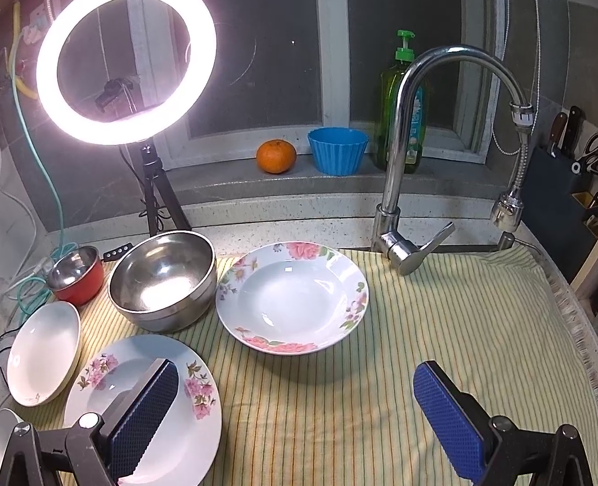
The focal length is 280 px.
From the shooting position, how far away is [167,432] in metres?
0.210

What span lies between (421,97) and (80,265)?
0.665 meters

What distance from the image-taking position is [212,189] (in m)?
0.518

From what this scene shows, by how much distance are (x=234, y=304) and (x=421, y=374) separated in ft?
0.859

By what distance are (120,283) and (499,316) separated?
51.3cm

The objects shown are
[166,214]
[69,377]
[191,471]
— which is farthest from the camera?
[166,214]

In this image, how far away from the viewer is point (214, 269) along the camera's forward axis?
31.0 centimetres

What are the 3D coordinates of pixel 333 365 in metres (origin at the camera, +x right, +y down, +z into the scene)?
(0.037, 0.129, 0.278)

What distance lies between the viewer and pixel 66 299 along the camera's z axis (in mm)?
319

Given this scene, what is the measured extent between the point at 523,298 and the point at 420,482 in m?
0.310

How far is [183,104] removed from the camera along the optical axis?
33.2cm

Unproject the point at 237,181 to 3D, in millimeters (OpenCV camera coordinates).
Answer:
(-116, -117, 515)

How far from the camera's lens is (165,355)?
0.266 meters

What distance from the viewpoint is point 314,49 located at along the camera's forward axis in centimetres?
47.2

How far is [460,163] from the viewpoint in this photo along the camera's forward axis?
0.582 m

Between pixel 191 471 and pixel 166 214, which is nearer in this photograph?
pixel 191 471

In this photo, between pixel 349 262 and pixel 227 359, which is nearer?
pixel 227 359

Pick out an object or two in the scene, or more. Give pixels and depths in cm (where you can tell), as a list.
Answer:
- pink-flowered plate (165,443): 19.9 cm
- white bowl (43,354)
- large steel bowl (162,279): 34.6 cm
- small red-sided steel bowl (77,272)
- soap bottle (388,89)
- blue cup (336,150): 46.8 cm
